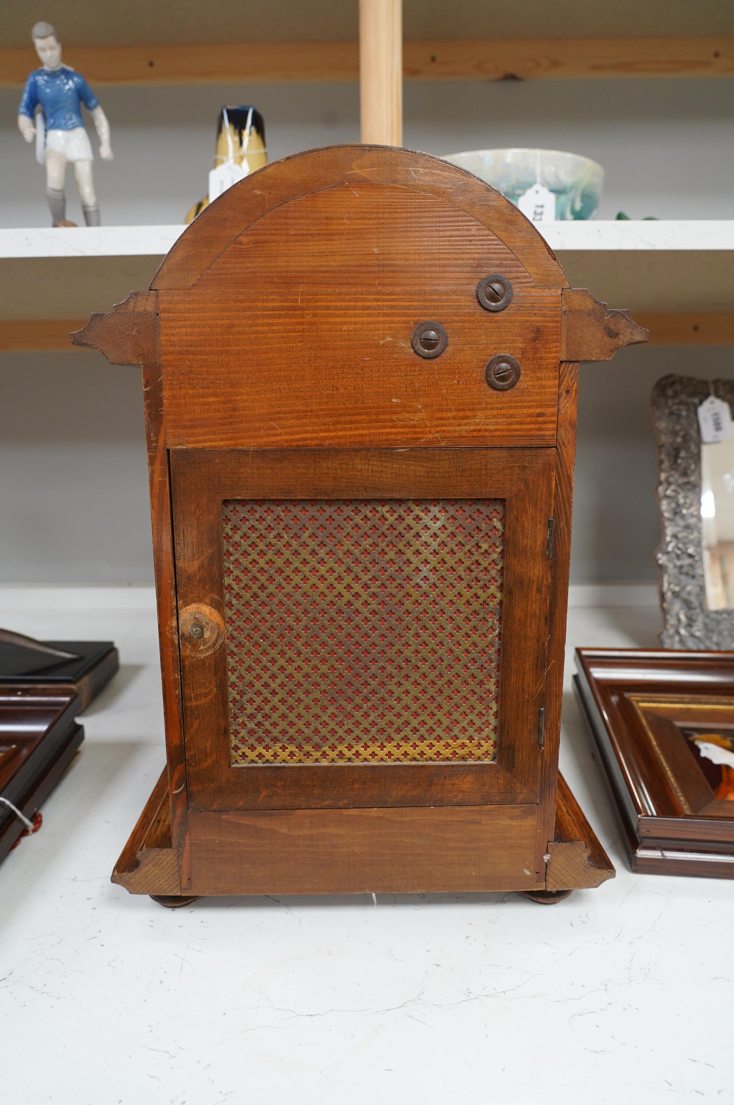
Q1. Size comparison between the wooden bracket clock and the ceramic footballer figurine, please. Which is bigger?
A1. The wooden bracket clock, I'd say.

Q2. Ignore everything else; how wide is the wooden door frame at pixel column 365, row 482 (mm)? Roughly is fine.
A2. Best guess: 245 mm.

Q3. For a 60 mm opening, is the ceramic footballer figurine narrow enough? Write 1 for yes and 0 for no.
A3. 0

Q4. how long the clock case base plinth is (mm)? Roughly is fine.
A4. I'd say 282 mm.

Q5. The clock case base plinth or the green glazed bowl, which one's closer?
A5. Looks like the clock case base plinth.

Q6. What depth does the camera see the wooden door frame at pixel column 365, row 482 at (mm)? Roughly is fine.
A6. The depth is 495 mm.

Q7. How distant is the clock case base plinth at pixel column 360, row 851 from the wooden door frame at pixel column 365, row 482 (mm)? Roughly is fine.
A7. Estimated: 216 mm.

